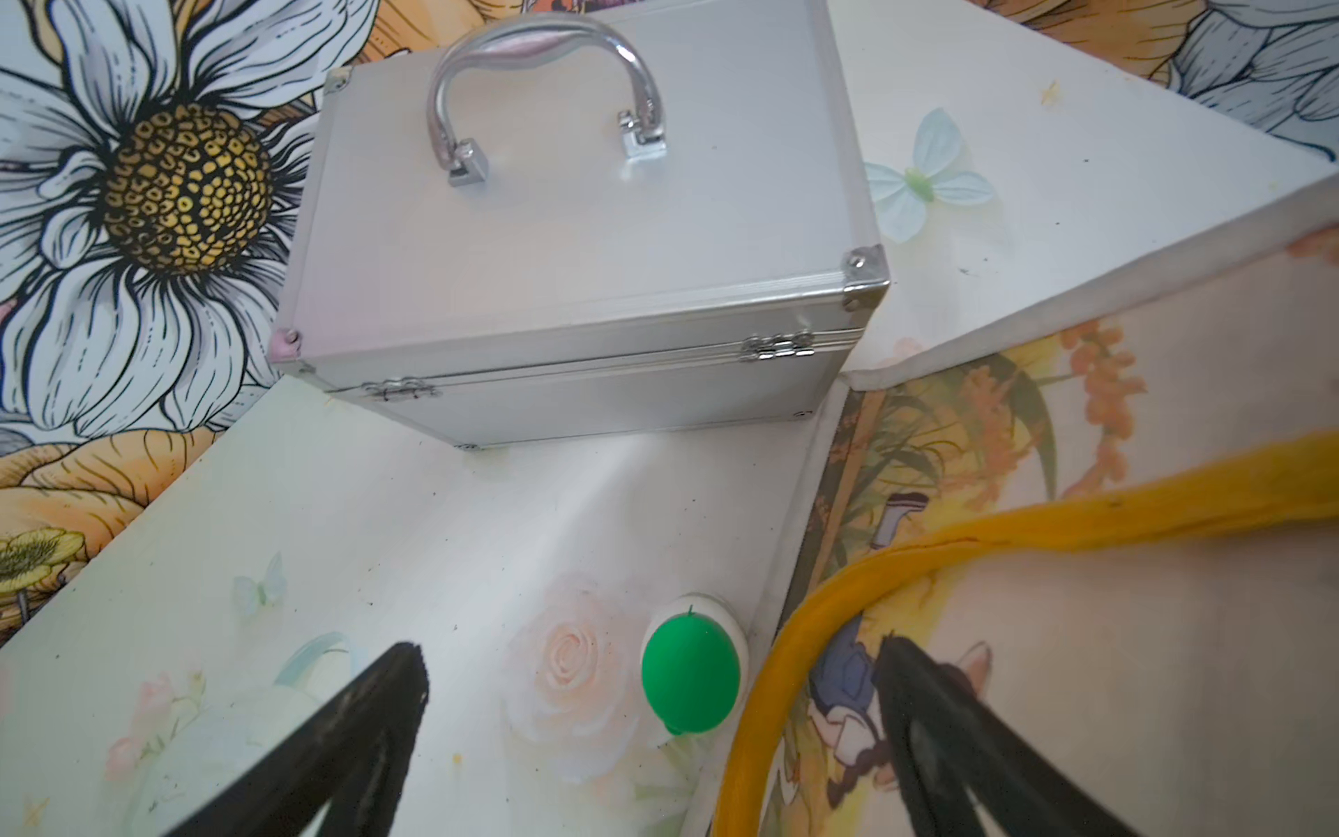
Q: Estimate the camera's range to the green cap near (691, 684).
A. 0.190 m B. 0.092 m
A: A
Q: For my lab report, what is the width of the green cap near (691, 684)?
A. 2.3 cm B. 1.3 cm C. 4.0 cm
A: C
